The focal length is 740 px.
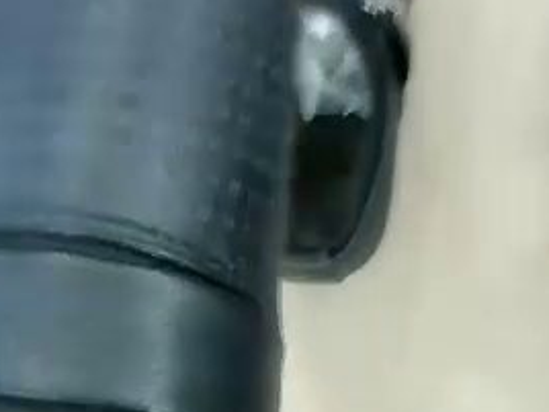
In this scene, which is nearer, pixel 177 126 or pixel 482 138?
pixel 177 126

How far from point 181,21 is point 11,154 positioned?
34mm

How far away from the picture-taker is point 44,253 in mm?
102

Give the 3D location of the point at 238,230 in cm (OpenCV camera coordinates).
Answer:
(-0.6, 0.4, 11.5)

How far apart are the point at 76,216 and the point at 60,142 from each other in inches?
0.47

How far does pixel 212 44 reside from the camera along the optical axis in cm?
11.8

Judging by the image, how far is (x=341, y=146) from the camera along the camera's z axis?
316 mm

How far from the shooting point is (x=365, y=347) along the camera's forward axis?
1.312 ft

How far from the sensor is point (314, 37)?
0.999ft

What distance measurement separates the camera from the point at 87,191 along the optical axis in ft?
0.347

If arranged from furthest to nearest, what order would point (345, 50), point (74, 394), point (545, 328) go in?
1. point (545, 328)
2. point (345, 50)
3. point (74, 394)

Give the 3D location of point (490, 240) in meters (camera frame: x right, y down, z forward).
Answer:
(0.115, 0.017, 0.386)

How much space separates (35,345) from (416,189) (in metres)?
0.316

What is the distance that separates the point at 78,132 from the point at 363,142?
22.0 centimetres

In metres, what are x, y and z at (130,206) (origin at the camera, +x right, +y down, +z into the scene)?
(-0.021, 0.000, 0.107)

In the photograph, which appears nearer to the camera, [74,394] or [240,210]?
[74,394]

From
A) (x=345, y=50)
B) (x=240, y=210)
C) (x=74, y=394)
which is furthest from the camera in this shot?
(x=345, y=50)

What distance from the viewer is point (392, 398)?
399mm

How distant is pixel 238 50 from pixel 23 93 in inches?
1.39

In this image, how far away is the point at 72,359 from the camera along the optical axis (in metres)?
0.097

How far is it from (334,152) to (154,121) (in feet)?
0.684

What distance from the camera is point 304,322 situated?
0.404 metres

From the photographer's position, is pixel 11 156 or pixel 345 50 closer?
pixel 11 156
